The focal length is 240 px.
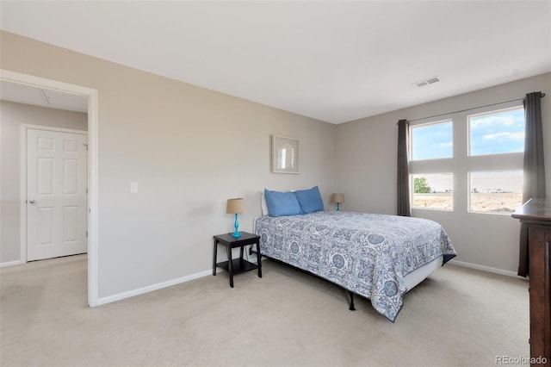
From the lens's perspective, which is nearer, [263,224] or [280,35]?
[280,35]

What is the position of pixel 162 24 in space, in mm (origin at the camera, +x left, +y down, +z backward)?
(944, -1325, -1961)

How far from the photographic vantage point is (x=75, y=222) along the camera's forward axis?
13.1ft

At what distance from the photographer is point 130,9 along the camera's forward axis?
1783mm

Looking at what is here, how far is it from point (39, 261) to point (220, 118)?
11.7 feet

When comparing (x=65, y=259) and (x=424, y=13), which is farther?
(x=65, y=259)

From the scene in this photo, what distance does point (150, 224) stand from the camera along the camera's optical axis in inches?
108

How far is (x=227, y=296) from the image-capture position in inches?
101

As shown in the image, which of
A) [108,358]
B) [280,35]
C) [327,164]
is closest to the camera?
[108,358]

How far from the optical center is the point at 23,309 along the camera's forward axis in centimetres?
223

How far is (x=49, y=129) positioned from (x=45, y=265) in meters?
2.09

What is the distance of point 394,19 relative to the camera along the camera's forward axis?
189 cm

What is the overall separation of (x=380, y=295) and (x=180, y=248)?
7.54ft

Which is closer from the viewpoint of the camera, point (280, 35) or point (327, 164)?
point (280, 35)

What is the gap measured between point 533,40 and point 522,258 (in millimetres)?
2470

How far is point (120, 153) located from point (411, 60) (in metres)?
3.28

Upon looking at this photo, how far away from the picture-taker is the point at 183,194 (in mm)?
2998

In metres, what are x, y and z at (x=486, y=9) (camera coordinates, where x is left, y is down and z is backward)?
(-1.62, -1.33, -1.80)

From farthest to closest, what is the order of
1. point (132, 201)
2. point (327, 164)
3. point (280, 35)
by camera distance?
1. point (327, 164)
2. point (132, 201)
3. point (280, 35)

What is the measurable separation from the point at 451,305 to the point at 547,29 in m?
2.64

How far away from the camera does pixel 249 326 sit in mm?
2012

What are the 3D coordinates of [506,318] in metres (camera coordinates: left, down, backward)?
(-2.07, 1.21, -2.11)

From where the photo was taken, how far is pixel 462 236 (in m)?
3.51
